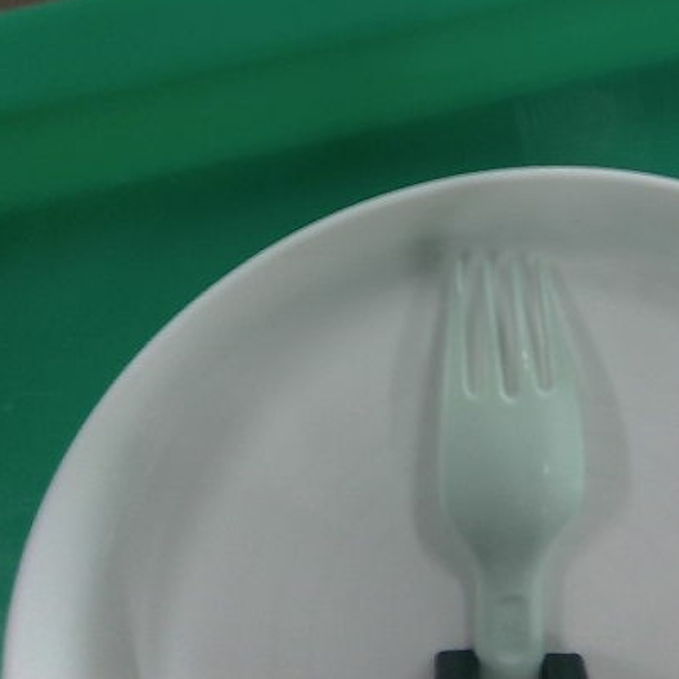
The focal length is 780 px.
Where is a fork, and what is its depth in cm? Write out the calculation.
Pixel: (512, 460)
Endpoints: (439, 466), (583, 466)
Apparent span = 583 − 439 = 144 px
Real span ≈ 2.6 cm
Depth = focal length × real span / apparent span = 780 × 2.6 / 144 = 14.1 cm
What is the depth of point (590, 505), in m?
0.14
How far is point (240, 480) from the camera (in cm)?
14.2
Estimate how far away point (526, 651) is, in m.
0.14
